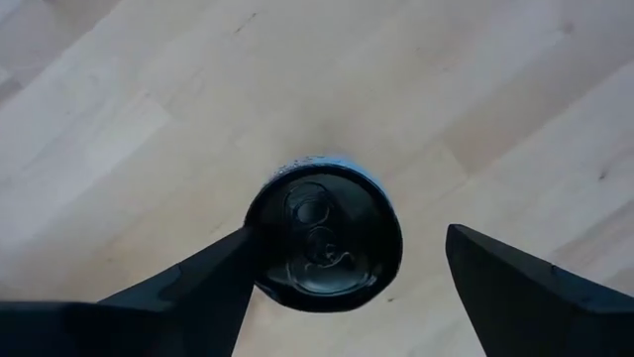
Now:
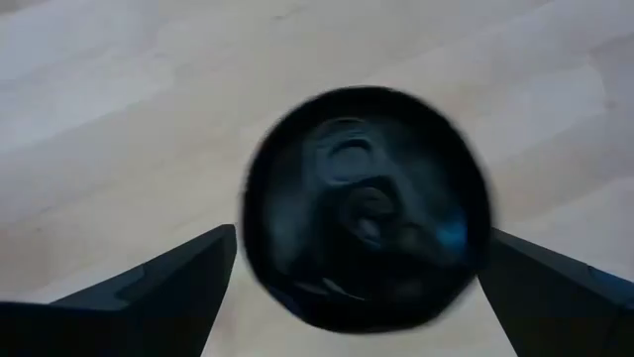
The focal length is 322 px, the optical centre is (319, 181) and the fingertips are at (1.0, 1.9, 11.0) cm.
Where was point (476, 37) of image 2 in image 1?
out of view
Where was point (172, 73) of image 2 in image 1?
[166, 108]
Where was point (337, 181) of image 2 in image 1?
[301, 225]
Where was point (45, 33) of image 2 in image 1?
[52, 100]
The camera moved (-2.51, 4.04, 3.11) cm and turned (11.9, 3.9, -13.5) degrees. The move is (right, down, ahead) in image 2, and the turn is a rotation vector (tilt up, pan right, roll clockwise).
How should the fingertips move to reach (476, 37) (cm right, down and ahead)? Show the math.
Match in image 1: out of view, so can't triangulate
Estimated depth ≈ 23.2 cm
Right of the camera ≈ 11.5 cm
Down from the camera ≈ -10.6 cm
Offset = (right, down, depth) - fingertips = (11.5, -10.6, 23.2) - (1.0, 1.9, 11.0) = (10.5, -12.5, 12.2) cm
Between the fingers? no
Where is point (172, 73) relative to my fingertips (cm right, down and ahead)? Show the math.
Match in image 1: (166, 108)
Lens distortion: small
Corrected for the turn = (166, 108) rotated by (-11.9, -3.9, 13.5) degrees = (158, 138)
Parallax in y = 138 - 73 = 65 px
Pixels from centre = 138 - 181 = -43 px
Depth = (focal length · move down - pixels from centre · move ahead) / parallax = (322 · 4.04 - (-43) · 3.11) / 65 = (1300.88 - (-133.73)) / 65 = 1434.61 / 65 = 22.1 cm
Right of the camera ≈ -10.2 cm
Down from the camera ≈ -7.5 cm
Offset = (right, down, depth) - fingertips = (-10.2, -7.5, 22.1) - (1.0, 1.9, 11.0) = (-11.2, -9.4, 11.1) cm
Between the fingers? no
